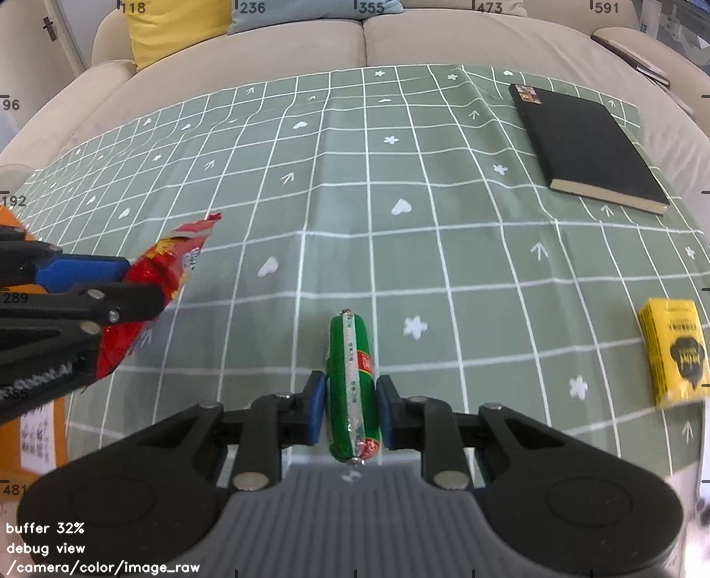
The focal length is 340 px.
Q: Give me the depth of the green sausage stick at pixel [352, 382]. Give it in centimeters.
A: 13.1
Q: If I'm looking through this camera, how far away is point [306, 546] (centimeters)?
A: 3.9
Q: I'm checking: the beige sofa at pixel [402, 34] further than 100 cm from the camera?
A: No.
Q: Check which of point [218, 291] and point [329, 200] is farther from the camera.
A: point [329, 200]
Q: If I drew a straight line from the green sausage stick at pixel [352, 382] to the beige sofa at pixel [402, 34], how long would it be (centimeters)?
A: 61.6
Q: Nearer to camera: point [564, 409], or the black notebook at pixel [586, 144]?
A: point [564, 409]
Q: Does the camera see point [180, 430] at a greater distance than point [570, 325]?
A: No.
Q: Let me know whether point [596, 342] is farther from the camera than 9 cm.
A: Yes.
